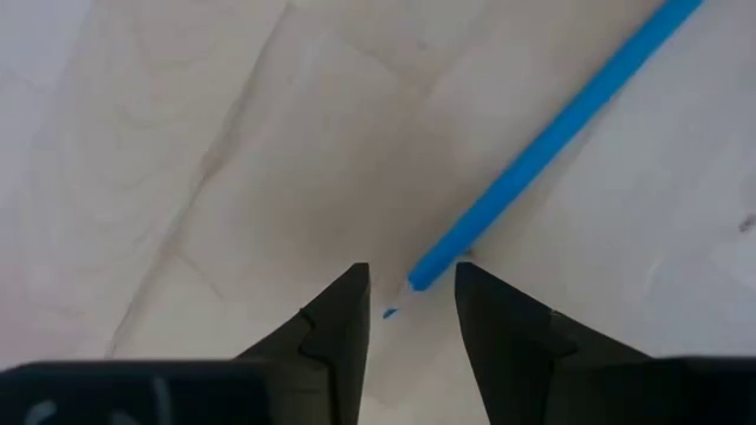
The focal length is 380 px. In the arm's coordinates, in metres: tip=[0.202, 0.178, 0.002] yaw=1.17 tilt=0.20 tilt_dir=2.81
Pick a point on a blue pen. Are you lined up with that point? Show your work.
Blue pen: at (555, 141)
Spot straight below the gripper: (413, 271)
Gap right in the image ≈ 0.040 m
Gap up in the image ≈ 0.040 m
Image right, in the arm's axes = (cos(yaw), sin(yaw)) = (cos(1.17), sin(1.17)) = (0.390, 0.921)
Image up, in the arm's axes = (-sin(yaw), cos(yaw)) = (-0.921, 0.390)
Move = gap right * image right + gap up * image up = 0.040 * (0.390, 0.921) + 0.040 * (-0.921, 0.390) = (-0.021, 0.052) m
Goal = tip + move = (0.202, 0.178) + (-0.021, 0.052) = (0.181, 0.230) m
Distance to move = sqrt((-0.021)^2 + 0.052^2) = 0.056 m
Lined up (within 0.02 m)? 0.056 >= 0.02, so no
